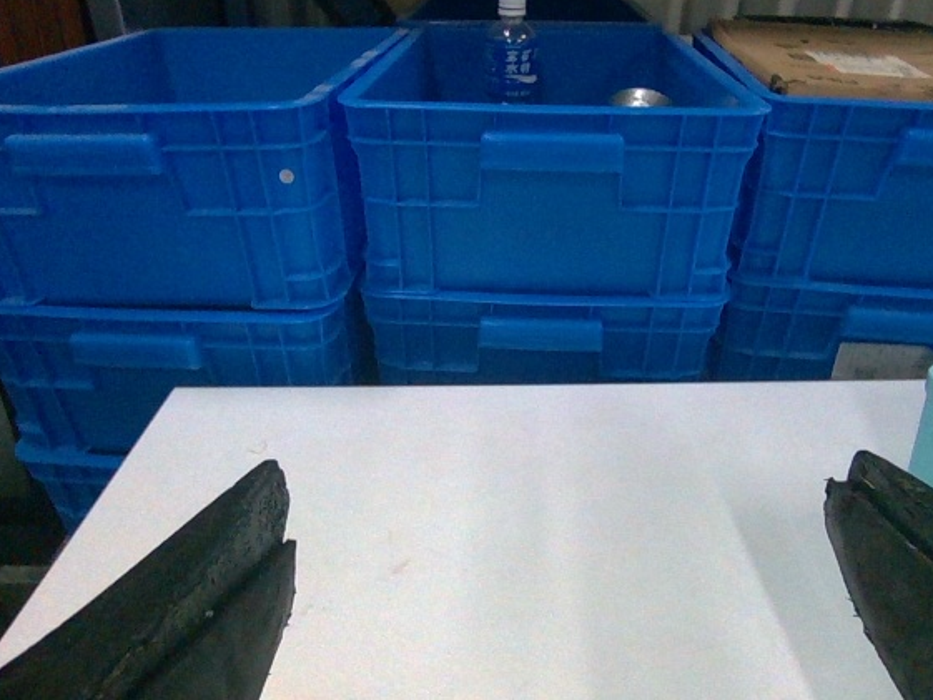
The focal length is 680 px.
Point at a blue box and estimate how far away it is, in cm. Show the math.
Pixel: (566, 193)
Edges: (360, 160), (745, 160)
Span in pixels = 745 - 360 = 385 px
Actual span: about 28.9 cm
Depth = focal length * actual span / span in pixels = 680 * 28.9 / 385 = 51.0 cm
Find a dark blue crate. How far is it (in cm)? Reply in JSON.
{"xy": [898, 193], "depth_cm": 54.3}
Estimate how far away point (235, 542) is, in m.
0.082
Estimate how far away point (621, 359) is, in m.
0.591
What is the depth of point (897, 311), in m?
0.589
